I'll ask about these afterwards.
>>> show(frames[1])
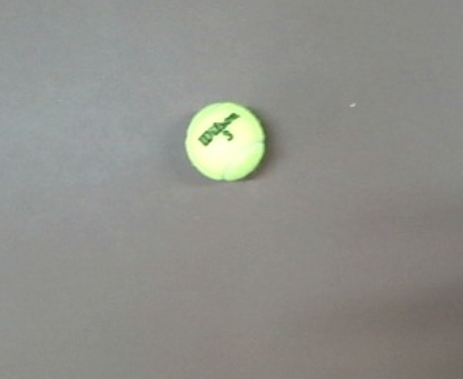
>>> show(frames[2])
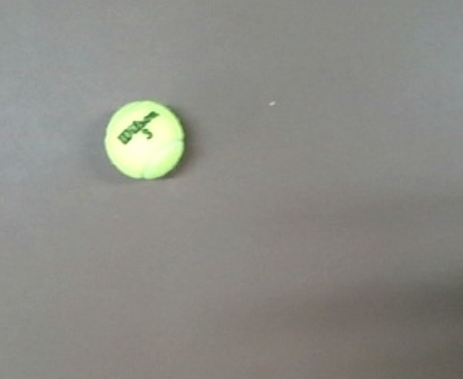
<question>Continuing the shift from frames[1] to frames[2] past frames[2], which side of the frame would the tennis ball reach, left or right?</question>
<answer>left</answer>
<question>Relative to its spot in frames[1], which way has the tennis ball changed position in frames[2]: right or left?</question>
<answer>left</answer>
